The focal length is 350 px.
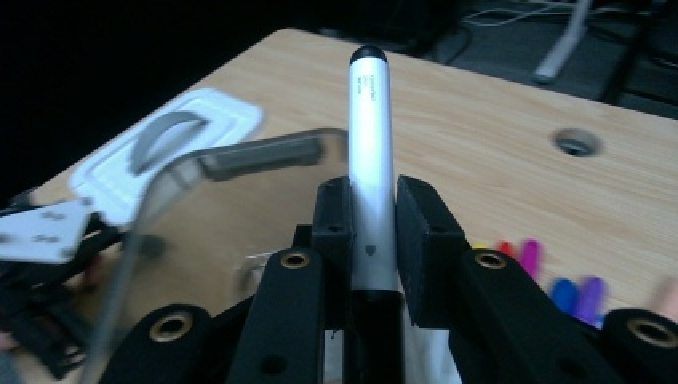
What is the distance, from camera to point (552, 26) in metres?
1.72

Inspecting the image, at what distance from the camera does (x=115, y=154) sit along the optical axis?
48.0 cm

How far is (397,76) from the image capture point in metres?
0.53

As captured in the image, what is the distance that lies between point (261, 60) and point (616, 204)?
0.55 meters

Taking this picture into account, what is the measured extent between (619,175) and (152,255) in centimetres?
43.7

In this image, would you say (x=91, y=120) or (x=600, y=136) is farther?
(x=91, y=120)

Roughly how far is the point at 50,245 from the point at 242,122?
290 mm

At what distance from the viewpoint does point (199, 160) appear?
0.881ft

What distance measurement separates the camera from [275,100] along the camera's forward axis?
0.53 m

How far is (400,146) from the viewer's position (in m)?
0.43

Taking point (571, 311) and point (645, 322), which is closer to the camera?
point (645, 322)

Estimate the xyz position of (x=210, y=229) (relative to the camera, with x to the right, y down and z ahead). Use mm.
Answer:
(-118, 35, 319)

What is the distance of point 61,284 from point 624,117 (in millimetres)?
594

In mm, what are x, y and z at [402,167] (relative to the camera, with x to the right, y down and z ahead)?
(74, -28, 403)

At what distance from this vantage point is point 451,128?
0.43 m

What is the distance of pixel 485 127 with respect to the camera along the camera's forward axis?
428 mm

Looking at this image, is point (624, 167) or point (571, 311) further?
point (624, 167)

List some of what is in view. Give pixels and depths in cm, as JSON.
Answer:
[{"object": "white marker", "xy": [370, 168], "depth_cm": 10.8}]
